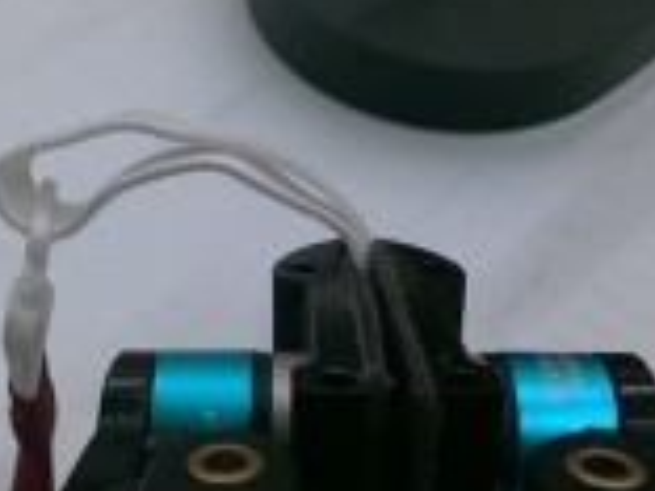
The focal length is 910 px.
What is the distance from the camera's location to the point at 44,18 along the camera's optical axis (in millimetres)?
325

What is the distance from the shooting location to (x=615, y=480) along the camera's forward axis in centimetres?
7.1

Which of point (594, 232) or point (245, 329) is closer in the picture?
point (245, 329)

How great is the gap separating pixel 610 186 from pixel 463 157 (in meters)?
0.048

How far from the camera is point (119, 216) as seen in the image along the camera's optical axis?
276 millimetres

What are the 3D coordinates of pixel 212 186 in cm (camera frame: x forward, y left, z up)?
(28.6, 3.7, 1.8)

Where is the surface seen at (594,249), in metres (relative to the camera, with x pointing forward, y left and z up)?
(0.283, -0.081, -0.001)

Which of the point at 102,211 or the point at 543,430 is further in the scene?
the point at 102,211

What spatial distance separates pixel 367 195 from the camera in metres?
0.288

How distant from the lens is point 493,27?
34.1 cm

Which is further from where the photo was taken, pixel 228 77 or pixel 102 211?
pixel 228 77

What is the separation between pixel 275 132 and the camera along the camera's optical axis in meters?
0.302

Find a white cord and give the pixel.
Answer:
(161, 165)

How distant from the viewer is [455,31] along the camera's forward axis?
337 mm

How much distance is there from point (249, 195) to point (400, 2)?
0.109 m

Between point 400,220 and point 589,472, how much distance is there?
0.212 m

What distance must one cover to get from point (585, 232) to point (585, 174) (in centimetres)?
2.5

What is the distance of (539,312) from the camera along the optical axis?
0.268 metres
